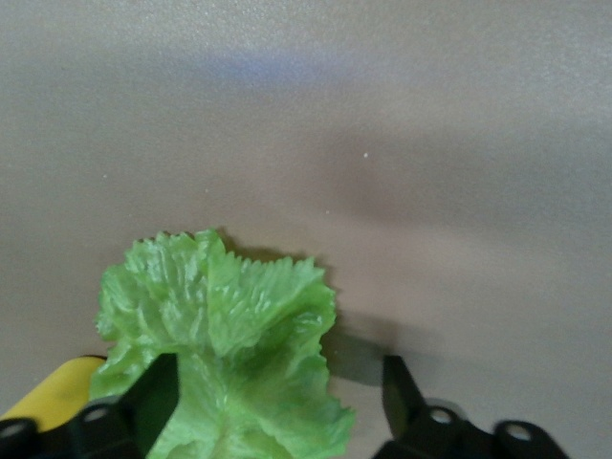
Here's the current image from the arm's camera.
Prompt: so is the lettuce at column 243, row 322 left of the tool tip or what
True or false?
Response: True.

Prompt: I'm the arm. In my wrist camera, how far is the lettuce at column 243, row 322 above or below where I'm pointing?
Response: 1.2 inches up.

